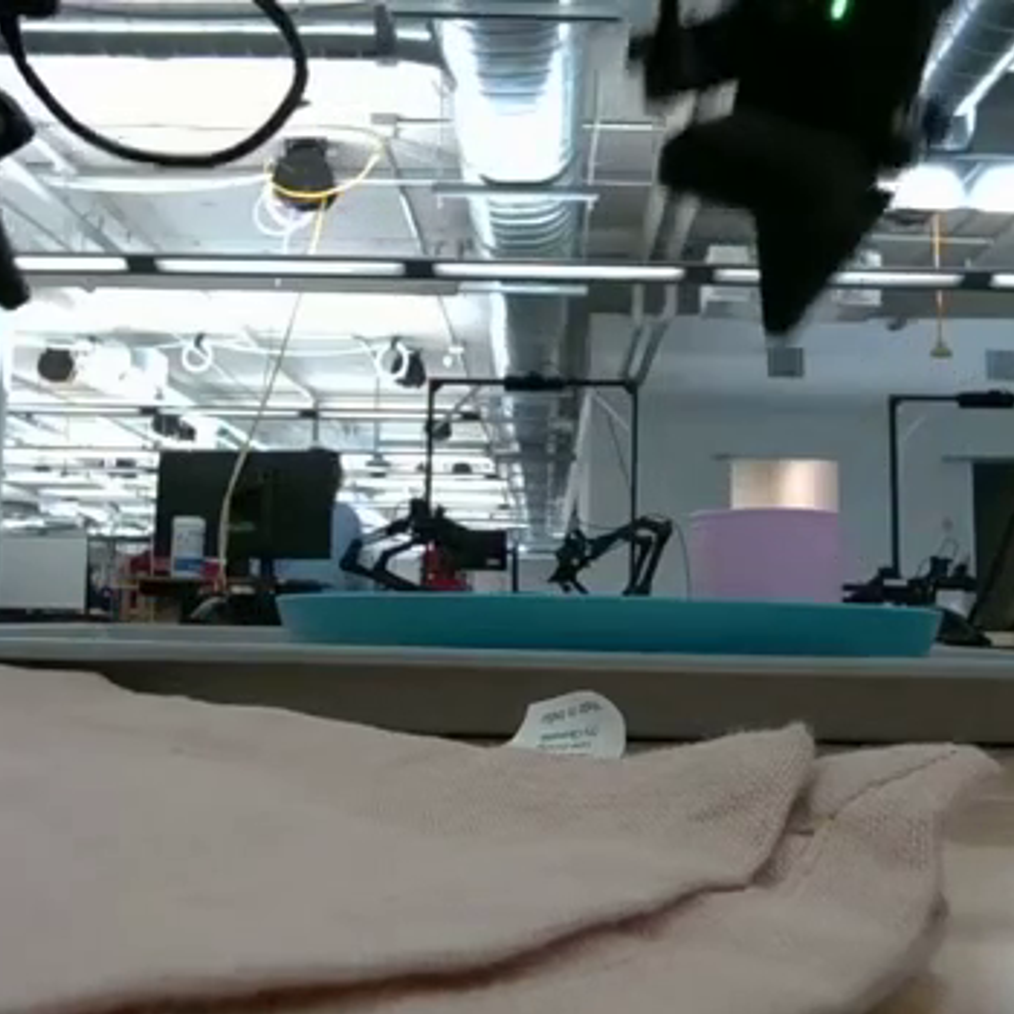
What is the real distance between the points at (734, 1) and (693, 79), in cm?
3.1
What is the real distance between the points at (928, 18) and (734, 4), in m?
0.07
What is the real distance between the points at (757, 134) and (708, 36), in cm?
7.4
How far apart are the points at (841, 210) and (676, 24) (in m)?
0.10
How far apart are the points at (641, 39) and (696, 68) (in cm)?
2.4
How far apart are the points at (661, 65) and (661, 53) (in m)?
0.004
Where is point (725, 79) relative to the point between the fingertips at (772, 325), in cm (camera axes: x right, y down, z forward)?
-3.3, -8.4, -5.9
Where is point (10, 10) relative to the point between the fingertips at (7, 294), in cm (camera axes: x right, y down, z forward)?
-0.2, -10.9, 0.5
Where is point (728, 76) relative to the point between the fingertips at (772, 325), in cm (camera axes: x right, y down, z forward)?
-3.2, -8.5, -6.0
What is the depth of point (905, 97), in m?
0.35
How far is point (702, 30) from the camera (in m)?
0.35
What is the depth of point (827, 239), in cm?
38.0
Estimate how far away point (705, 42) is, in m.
0.35
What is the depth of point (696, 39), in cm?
35.1
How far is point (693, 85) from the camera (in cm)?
37.7
